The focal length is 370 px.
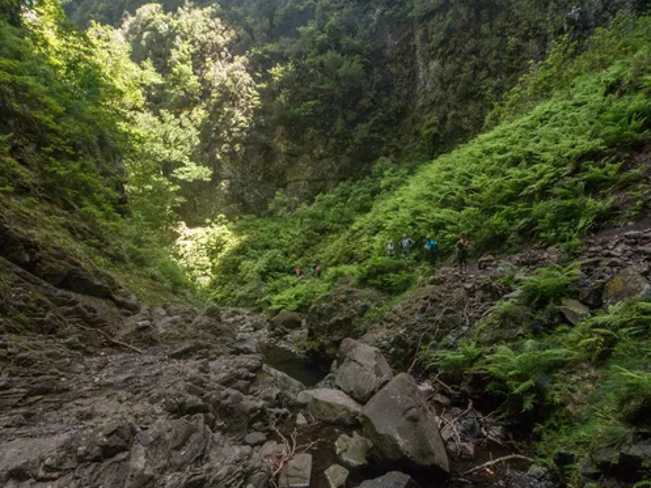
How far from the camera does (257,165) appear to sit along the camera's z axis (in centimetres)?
2930

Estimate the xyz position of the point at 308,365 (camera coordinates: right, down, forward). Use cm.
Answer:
(-55, 392, 1193)

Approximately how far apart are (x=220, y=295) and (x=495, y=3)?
22990 mm

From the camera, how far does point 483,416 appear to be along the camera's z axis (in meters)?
6.41

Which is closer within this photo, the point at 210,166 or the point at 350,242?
the point at 350,242

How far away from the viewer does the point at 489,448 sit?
18.7 ft

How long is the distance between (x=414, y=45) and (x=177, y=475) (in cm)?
2888

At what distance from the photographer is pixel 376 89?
28.3 metres

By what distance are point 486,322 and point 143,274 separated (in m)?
11.1

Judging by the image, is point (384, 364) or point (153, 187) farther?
point (153, 187)

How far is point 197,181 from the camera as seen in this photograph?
28430mm

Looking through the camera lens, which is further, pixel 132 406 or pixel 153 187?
pixel 153 187

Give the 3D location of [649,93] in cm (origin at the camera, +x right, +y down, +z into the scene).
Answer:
(848, -395, 973)

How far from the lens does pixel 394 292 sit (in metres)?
12.2

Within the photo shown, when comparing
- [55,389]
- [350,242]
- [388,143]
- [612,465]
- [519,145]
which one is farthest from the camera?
[388,143]

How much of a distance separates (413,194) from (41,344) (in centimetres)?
1258

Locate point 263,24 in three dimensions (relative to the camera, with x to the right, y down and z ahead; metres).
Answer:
(-5.32, -19.00, 32.44)

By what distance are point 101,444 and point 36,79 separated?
39.2 ft

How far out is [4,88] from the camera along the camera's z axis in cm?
1025

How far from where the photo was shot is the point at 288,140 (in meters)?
28.9

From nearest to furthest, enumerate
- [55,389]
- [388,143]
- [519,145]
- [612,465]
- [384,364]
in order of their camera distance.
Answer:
[612,465] < [55,389] < [384,364] < [519,145] < [388,143]

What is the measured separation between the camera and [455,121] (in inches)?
873

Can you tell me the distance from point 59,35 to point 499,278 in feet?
57.4
